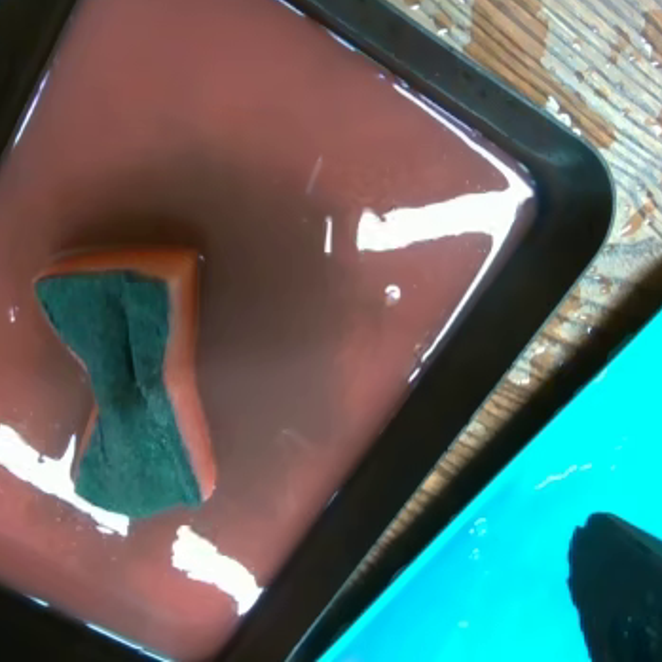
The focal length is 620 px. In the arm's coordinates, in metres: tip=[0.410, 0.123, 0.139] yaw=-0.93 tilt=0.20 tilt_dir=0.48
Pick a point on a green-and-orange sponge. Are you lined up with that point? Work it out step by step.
Green-and-orange sponge: at (122, 406)
Going straight down, the gripper lands at: (261, 315)
Offset right in the picture: about -0.039 m
Offset up in the picture: about -0.009 m
Picture right, in the arm's axes = (cos(yaw), sin(yaw)) = (cos(-0.93), sin(-0.93)) = (0.598, -0.802)
Picture up, in the arm's axes = (-sin(yaw), cos(yaw)) = (0.802, 0.598)
Move = offset right * picture right + offset up * picture up = -0.039 * (0.598, -0.802) + (-0.009) * (0.802, 0.598) = (-0.031, 0.026) m
Target = tip + move = (0.410, 0.123) + (-0.031, 0.026) = (0.379, 0.149) m
Length of the move = sqrt((-0.031)^2 + 0.026^2) = 0.040 m
Lined up (within 0.02 m)? 0.040 >= 0.02, so no
